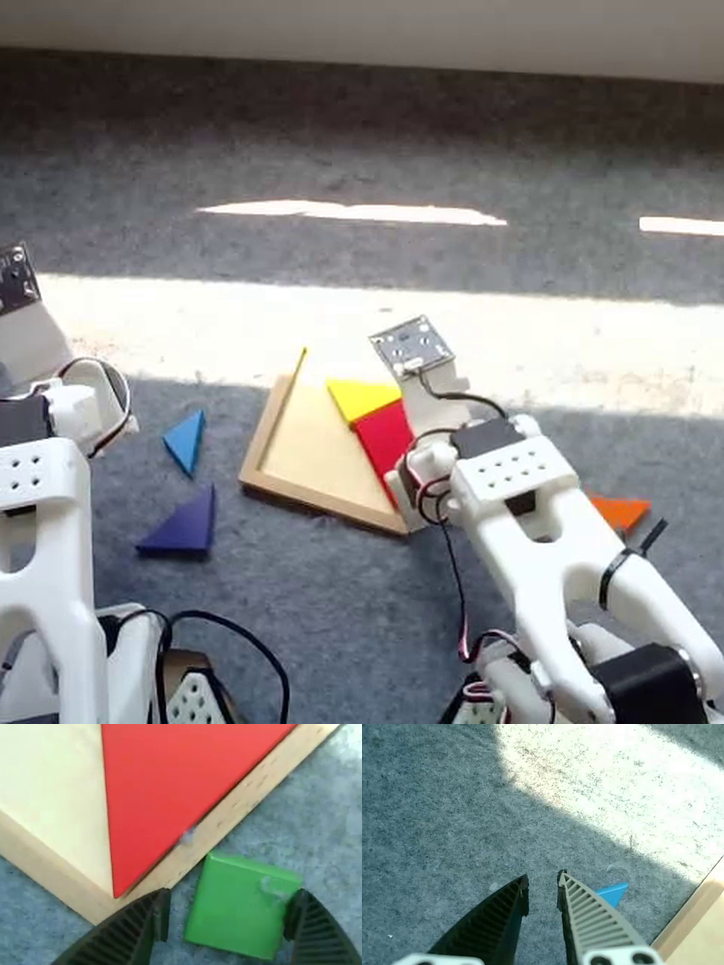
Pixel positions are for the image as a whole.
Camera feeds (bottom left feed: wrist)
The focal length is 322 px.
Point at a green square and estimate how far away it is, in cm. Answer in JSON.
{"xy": [240, 902], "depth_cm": 11.4}
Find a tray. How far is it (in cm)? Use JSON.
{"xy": [15, 770], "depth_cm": 10.9}
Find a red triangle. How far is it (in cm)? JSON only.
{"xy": [165, 770], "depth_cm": 10.0}
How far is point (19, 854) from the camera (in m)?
0.115
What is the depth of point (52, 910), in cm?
12.6
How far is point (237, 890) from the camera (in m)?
0.113
